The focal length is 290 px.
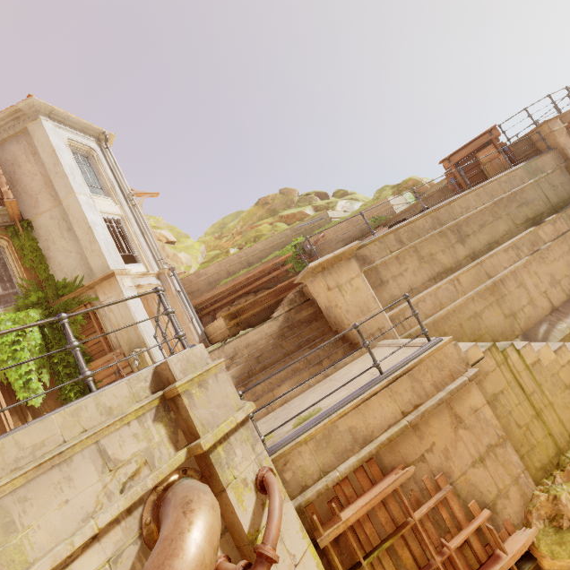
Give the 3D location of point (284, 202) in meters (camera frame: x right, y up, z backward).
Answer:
(-0.02, 8.52, -29.80)

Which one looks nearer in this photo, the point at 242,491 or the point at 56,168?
the point at 242,491

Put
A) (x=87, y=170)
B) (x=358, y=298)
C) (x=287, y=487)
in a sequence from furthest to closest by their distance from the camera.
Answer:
(x=87, y=170), (x=358, y=298), (x=287, y=487)

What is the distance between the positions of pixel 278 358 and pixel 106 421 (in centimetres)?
511

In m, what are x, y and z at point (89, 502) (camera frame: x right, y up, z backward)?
(-1.75, -1.95, -2.57)

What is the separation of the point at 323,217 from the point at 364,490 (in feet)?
53.2

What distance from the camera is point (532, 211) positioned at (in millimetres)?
10048

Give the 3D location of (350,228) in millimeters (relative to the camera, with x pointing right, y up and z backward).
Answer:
(3767, 3241, -16341)

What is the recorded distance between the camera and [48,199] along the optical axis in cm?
1235

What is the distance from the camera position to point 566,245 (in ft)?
32.0

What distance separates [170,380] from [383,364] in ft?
12.9

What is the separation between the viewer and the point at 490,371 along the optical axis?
17.0ft

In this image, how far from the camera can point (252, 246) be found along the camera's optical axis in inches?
699

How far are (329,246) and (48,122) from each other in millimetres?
14457

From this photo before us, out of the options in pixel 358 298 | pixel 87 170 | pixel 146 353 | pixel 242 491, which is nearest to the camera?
pixel 242 491

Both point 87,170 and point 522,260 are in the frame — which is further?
point 87,170

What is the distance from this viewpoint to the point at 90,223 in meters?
12.0

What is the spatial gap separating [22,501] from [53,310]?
11805mm

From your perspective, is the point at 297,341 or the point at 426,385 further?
the point at 297,341

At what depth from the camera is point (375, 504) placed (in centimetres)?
408

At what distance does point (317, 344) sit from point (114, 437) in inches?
216

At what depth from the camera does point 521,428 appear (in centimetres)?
507

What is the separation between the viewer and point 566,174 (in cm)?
1078
